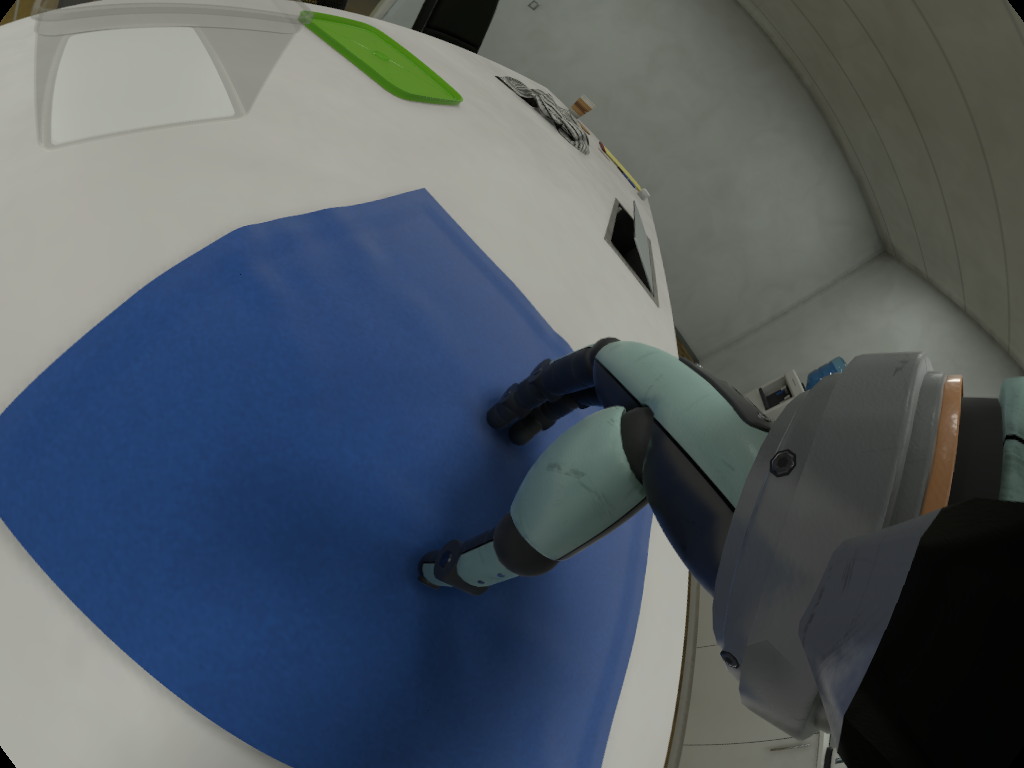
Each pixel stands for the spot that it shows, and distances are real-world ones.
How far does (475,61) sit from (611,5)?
3.08 meters

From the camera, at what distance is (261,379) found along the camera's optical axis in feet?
0.36

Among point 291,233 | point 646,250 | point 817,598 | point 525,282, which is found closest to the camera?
point 817,598

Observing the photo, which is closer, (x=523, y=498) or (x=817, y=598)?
(x=817, y=598)

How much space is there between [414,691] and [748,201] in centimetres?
399.4

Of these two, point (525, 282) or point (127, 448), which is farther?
point (525, 282)

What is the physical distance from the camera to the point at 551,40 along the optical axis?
243.2 cm

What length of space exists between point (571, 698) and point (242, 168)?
11.99 inches

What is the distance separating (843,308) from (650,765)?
160.01 inches

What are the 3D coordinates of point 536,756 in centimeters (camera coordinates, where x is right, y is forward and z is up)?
(1.0, 10.3, -15.6)

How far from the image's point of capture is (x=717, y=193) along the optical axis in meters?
2.88

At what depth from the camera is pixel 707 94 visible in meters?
2.35

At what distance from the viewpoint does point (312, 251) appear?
14.6cm

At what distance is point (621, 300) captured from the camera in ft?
1.41

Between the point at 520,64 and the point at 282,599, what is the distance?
157.29 inches

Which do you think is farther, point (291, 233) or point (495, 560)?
point (291, 233)

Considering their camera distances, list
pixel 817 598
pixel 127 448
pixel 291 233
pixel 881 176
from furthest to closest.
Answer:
pixel 881 176 → pixel 291 233 → pixel 127 448 → pixel 817 598

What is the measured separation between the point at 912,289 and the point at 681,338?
103.08 inches

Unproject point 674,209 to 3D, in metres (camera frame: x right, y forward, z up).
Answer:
(1.555, 3.126, 1.670)

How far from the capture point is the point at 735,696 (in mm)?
1068

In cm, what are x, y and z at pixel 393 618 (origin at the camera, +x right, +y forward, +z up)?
(-3.9, 10.5, -7.8)

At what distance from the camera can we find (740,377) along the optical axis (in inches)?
128.38

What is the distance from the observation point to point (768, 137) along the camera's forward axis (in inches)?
93.25
